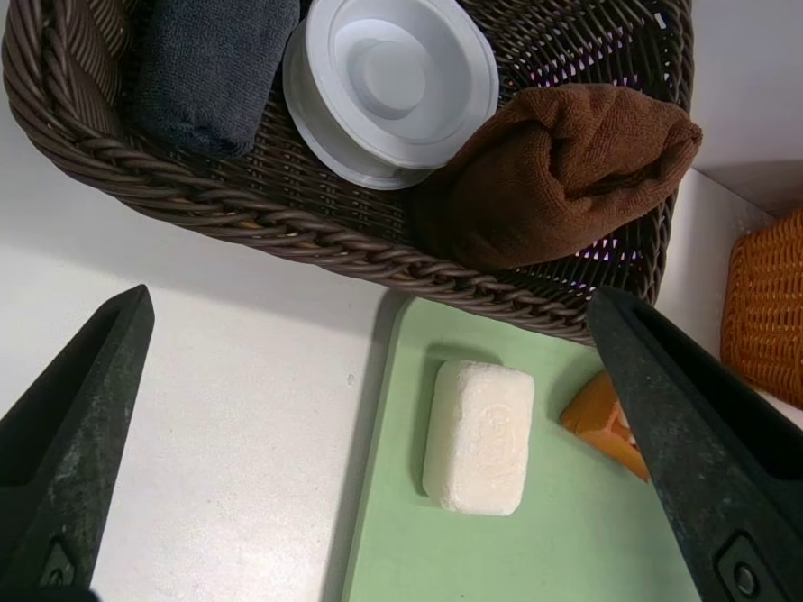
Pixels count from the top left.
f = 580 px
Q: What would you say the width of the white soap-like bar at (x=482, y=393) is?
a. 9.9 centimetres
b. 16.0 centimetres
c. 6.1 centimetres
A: c
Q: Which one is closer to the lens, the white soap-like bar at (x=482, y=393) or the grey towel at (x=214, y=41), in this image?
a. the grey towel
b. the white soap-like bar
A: a
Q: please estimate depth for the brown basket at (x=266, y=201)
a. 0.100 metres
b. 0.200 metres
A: b
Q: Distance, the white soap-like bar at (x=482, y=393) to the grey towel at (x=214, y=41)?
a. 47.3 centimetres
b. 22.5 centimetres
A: b
